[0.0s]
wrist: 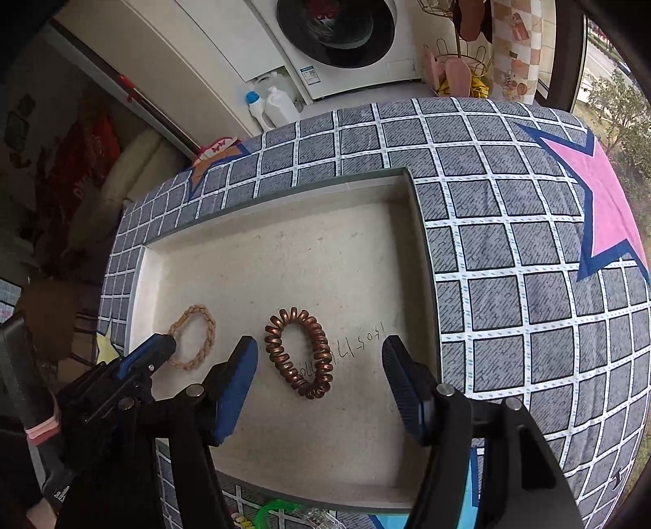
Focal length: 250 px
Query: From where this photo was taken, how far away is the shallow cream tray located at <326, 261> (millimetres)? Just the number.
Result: 180
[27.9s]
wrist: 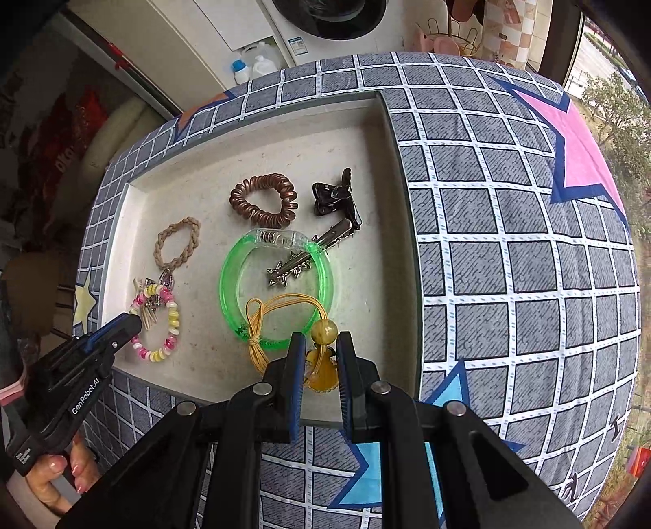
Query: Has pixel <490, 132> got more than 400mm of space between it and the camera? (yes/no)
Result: No
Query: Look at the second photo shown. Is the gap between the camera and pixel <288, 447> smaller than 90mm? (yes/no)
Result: No
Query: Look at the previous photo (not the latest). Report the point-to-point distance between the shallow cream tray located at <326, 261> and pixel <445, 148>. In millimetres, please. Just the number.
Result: 141
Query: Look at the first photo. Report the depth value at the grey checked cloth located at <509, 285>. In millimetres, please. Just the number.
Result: 129
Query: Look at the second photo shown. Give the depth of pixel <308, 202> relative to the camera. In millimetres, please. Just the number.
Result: 169
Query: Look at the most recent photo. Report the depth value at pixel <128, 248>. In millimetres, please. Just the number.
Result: 226
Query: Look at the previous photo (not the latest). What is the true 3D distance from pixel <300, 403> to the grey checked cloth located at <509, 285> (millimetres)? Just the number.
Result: 161
